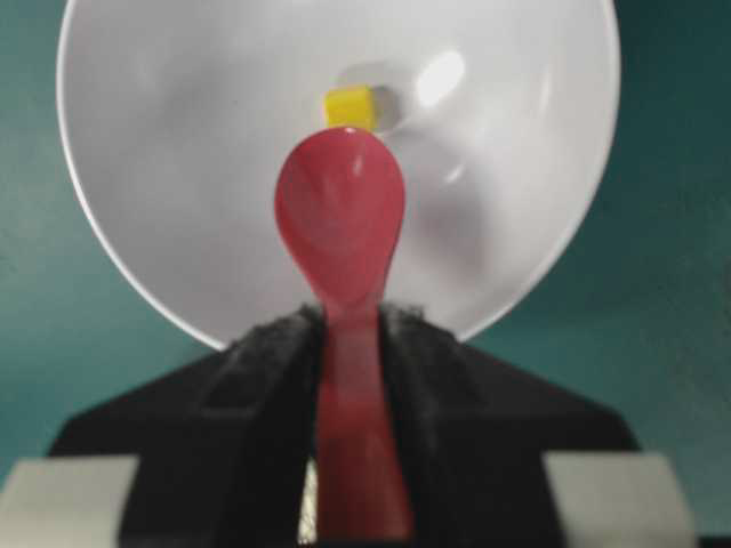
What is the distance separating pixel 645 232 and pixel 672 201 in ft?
0.040

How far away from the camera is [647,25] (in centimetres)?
22.3

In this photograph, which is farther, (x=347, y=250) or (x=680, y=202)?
(x=680, y=202)

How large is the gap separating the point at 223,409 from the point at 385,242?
0.265 ft

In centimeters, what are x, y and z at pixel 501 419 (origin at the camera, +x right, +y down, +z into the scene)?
(1.7, 1.6, 8.8)

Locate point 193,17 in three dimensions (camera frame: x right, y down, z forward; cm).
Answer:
(-4.9, -7.8, 21.6)

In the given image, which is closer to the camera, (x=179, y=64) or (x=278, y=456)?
(x=278, y=456)

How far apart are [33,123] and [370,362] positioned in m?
0.201

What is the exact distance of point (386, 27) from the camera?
0.724 feet

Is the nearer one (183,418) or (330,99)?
(183,418)

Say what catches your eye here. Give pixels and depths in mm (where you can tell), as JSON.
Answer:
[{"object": "glossy pink-red soup spoon", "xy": [339, 210]}, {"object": "tiny pale-yellow hexagonal prism block", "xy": [350, 105], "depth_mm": 215}]

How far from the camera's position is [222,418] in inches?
3.40

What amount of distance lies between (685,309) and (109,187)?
18.2 cm

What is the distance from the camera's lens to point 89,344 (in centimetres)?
29.2

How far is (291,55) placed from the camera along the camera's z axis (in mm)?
229

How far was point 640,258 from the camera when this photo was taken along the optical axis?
24.0cm

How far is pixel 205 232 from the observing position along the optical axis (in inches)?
8.47

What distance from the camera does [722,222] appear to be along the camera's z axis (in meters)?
0.232
